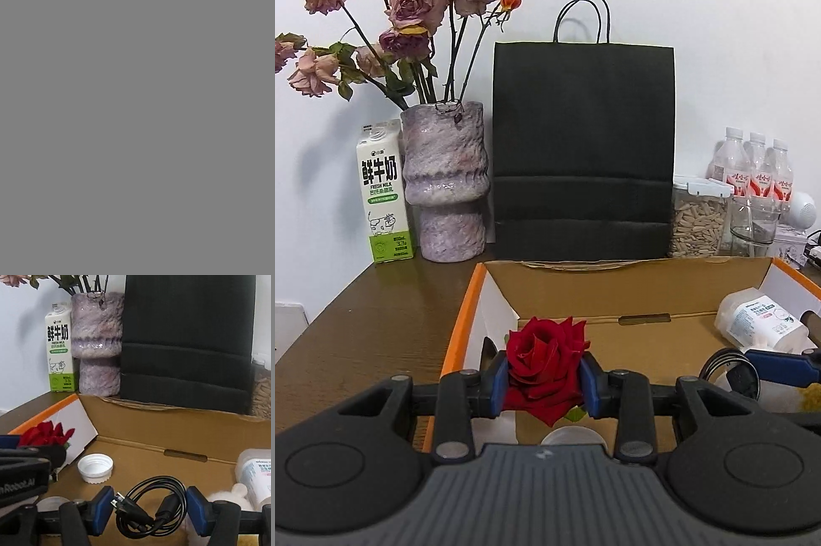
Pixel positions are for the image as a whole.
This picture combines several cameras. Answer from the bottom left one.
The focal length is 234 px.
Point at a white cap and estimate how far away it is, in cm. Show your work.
Position in the image: (96, 467)
Edges: (78, 471), (114, 465)
Span in the image = √((114 - 78)² + (471 - 465)²) = 36 px
Physical span ≈ 4.1 cm
Distance from the camera = focal length × physical span / span in the image = 234 × 4.1 / 36 = 26.6 cm
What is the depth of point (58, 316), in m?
0.477
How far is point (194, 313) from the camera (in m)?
0.372
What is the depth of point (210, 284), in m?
0.336
